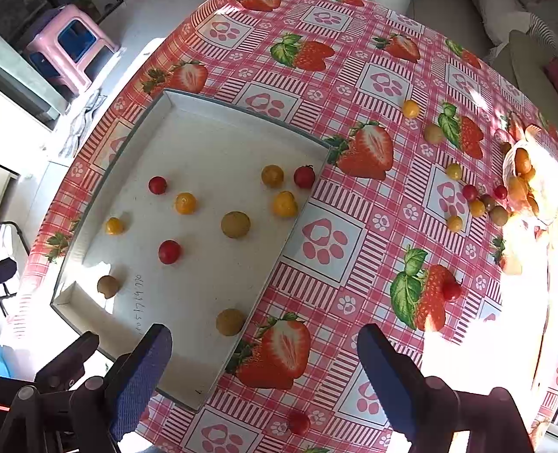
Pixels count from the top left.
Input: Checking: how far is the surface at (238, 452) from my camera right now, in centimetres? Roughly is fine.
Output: Estimated at 21 cm.
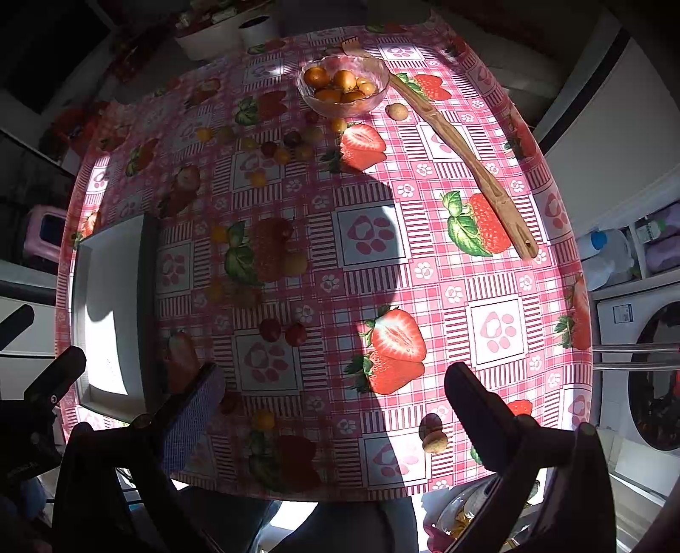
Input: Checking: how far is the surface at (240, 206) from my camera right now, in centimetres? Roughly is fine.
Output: Estimated at 29 cm.
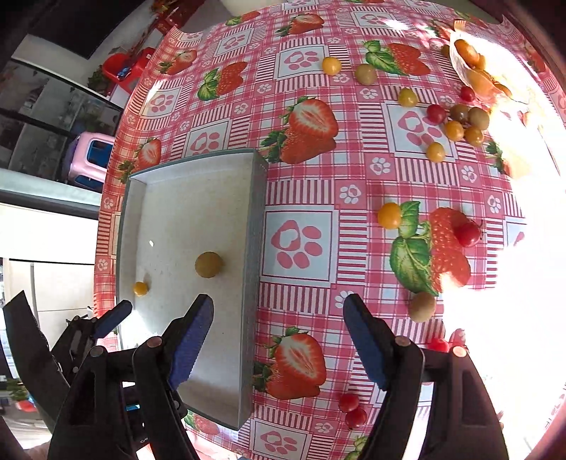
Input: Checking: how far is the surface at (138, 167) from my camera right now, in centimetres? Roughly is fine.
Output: Estimated at 28 cm.
